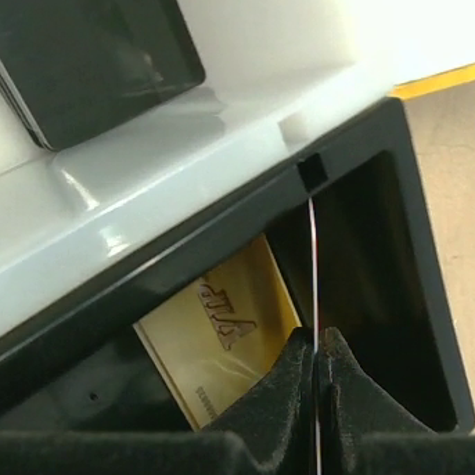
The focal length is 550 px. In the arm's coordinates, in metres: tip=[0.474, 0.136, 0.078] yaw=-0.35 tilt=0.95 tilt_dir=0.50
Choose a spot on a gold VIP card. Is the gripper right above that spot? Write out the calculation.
Gold VIP card: at (219, 334)
Where the gripper would land: (209, 298)
Error right in the image ≈ 0.004 m
Error up in the image ≈ -0.014 m
Image right, in the arm's axes = (cos(yaw), sin(yaw)) = (cos(-0.35), sin(-0.35)) = (0.939, -0.343)
Image up, in the arm's axes = (-sin(yaw), cos(yaw)) = (0.343, 0.939)
Move = error right * image right + error up * image up = 0.004 * (0.939, -0.343) + (-0.014) * (0.343, 0.939) = (-0.001, -0.015) m
Target = tip + move = (0.474, 0.136) + (-0.001, -0.015) = (0.473, 0.121) m
Distance to move = sqrt((-0.001)^2 + (-0.015)^2) = 0.015 m
Lined up (within 0.02 m)? 0.015 < 0.02, so yes
